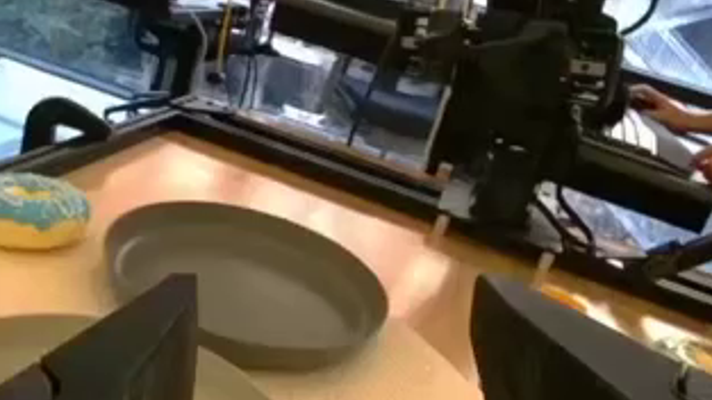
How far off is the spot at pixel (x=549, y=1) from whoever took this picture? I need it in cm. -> 64.3 cm
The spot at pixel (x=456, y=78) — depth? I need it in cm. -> 64.2 cm
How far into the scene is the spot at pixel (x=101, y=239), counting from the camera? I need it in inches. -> 20.2 in
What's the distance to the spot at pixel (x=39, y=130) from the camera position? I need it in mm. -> 644 mm
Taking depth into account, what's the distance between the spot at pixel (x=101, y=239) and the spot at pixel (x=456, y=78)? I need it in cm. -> 32.5 cm
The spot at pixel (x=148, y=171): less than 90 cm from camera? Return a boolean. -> true
